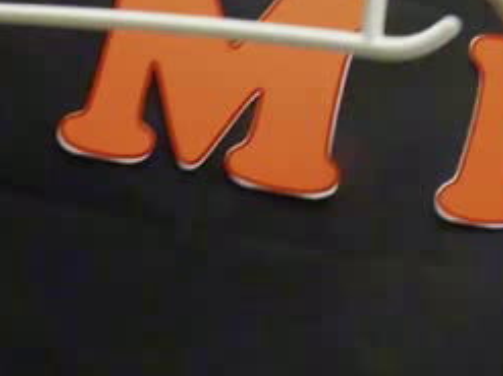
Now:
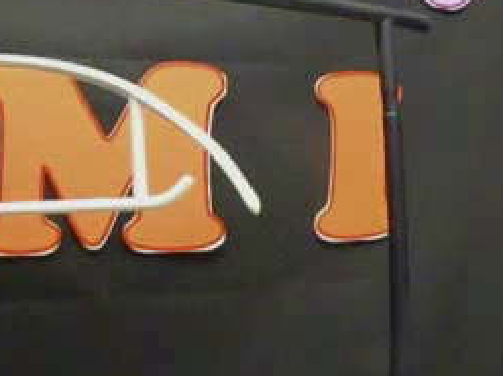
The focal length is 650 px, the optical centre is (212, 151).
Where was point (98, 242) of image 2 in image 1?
[195, 162]
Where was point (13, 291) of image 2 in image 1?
[83, 198]
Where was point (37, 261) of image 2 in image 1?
[120, 169]
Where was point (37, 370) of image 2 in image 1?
[85, 298]
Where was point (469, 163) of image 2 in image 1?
out of view
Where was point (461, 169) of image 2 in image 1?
out of view
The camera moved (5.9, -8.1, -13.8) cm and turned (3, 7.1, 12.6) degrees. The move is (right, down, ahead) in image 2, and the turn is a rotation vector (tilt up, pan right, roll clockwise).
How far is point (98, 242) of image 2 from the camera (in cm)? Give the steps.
Match in image 1: (195, 162)
Lens distortion: too large to triangulate
Depth ≈ 100.2 cm
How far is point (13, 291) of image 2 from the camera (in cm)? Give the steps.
Match in image 1: (83, 198)
Lens distortion: too large to triangulate
Depth ≈ 95.7 cm
